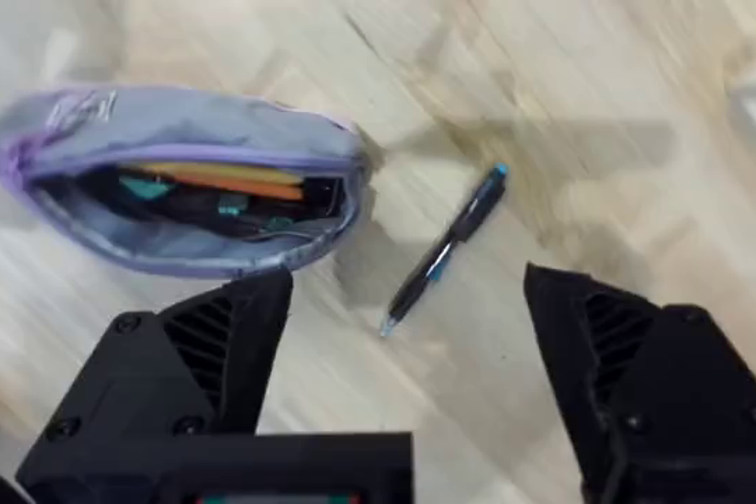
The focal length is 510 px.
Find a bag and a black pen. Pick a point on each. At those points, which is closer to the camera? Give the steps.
Bag: at (88, 149), depth ≈ 27.3 cm
Black pen: at (487, 195), depth ≈ 34.3 cm
Depths: 27.3 < 34.3
Answer: bag
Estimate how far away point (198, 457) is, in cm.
9.8
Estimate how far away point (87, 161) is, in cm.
27.0
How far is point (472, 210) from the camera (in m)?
0.346
